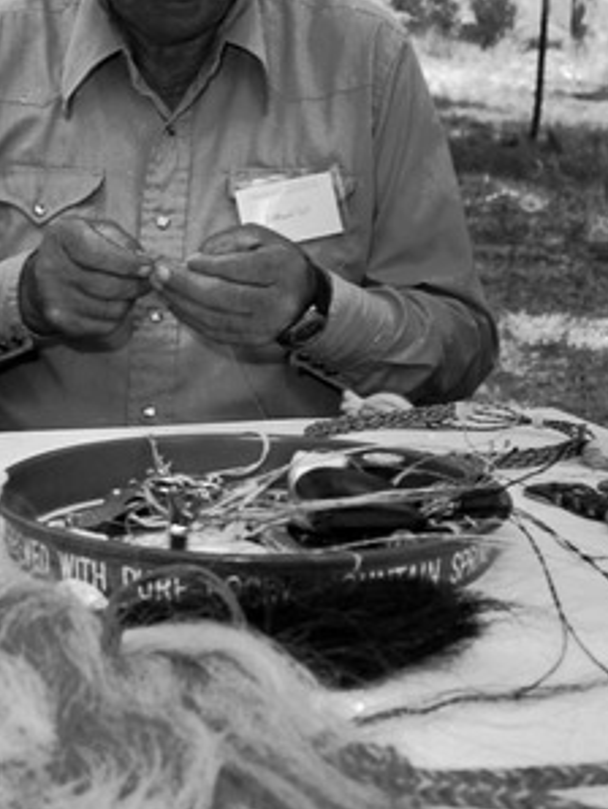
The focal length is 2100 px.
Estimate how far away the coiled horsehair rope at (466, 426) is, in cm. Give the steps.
Edges: (341, 415), (580, 455)
Real span: about 30.8 cm
Span in the image = sqrt((580 - 341)^2 + (455 - 415)^2) = 242 px
Distance from the camera = focal length * real span / span in the image = 2100 * 30.8 / 242 = 267.3 cm
